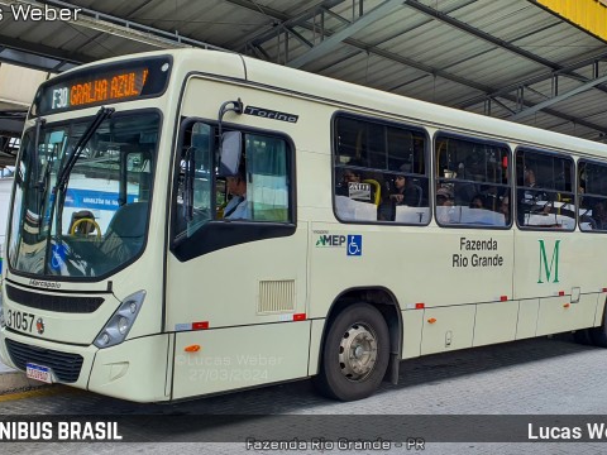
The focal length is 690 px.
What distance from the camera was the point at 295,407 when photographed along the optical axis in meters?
6.68

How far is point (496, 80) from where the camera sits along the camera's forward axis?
1614 cm

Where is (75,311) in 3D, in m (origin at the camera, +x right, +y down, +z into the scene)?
(-1.79, 0.66, 5.50)

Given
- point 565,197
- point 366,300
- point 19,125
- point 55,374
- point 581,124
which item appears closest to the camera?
point 55,374

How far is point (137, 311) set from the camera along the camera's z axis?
522cm

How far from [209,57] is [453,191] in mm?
3351

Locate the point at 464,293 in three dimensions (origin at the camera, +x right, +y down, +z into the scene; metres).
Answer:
(1.85, 0.76, 7.83)

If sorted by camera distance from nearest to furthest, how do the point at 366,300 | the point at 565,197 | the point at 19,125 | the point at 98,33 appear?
1. the point at 366,300
2. the point at 565,197
3. the point at 98,33
4. the point at 19,125

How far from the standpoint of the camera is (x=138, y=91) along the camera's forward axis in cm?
568

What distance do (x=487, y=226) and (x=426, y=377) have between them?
1966 millimetres

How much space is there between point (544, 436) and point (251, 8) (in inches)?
335

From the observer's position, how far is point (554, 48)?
47.2ft

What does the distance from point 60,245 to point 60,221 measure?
20cm

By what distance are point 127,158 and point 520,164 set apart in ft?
17.0

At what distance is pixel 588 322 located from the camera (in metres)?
9.96

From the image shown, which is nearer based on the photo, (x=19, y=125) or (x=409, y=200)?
(x=409, y=200)

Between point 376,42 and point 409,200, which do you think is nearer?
point 409,200

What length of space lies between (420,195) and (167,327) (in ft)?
10.8

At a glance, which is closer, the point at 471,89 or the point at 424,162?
the point at 424,162

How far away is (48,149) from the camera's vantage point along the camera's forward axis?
6112mm

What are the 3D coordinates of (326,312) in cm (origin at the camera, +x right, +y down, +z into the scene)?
(22, 80, 644)

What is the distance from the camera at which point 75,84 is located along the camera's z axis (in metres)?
6.15

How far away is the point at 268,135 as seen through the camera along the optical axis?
6.11 meters
